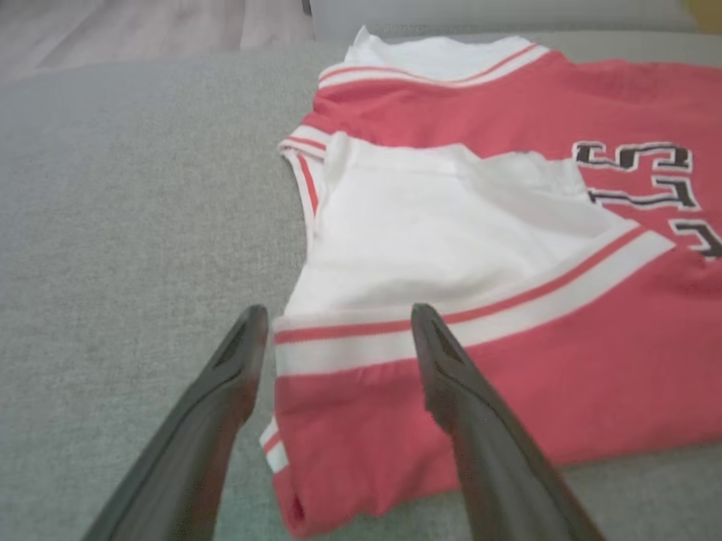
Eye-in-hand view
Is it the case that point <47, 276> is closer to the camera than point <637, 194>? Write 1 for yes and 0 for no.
1

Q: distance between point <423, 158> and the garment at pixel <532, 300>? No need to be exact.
~9 cm

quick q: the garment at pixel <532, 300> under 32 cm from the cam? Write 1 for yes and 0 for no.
1

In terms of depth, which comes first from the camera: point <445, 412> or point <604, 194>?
Point <445, 412>

